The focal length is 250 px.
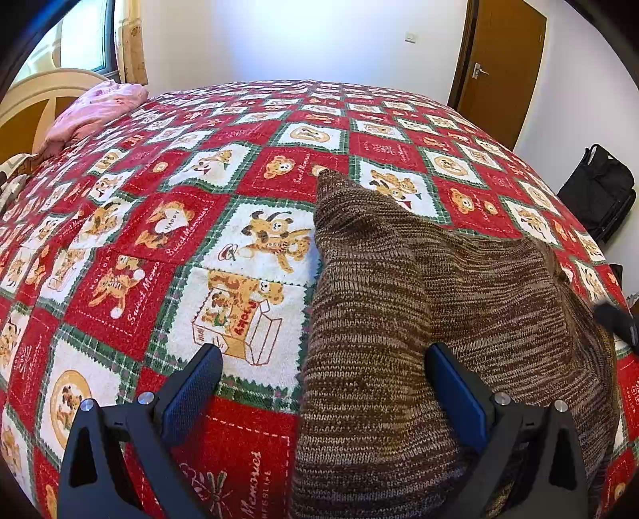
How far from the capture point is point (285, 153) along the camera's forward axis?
24.3 centimetres

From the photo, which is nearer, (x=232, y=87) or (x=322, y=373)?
(x=322, y=373)

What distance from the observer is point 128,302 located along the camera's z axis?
0.118 meters

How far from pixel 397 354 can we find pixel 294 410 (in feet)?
0.171

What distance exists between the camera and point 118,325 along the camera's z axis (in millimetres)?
108

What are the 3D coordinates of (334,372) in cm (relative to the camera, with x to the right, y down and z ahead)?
(0.4, 3.2, 7.7)

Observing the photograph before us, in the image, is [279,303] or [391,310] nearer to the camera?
[391,310]

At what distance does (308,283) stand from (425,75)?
88.64 inches

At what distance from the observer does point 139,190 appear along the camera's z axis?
0.196 meters

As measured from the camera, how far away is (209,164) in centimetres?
22.1

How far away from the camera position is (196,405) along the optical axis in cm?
7.7

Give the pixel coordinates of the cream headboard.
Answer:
(36, 100)

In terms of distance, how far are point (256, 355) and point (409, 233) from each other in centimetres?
9.6

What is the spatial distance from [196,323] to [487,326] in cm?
15.3

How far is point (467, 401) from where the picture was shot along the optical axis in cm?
6.7

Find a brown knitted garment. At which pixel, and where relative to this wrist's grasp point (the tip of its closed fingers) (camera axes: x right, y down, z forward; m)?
[419,319], offset (0.042, -0.016, -0.033)

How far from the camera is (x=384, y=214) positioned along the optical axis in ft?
0.389

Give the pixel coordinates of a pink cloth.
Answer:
(96,111)

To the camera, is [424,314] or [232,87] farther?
[232,87]

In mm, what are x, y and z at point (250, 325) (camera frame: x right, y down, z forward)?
(-36, 26, 120)
